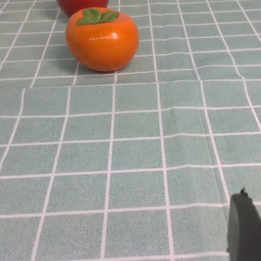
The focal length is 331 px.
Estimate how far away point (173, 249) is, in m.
0.232
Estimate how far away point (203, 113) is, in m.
0.341
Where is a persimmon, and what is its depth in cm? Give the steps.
Position in the image: (102, 38)
Edges: (66, 39), (138, 39)
Size in the image = 138 - 66 = 72 px
Real size ≈ 8.2 cm
Depth = focal length * real size / size in the image = 331 * 8.2 / 72 = 37.7 cm
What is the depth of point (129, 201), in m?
0.263
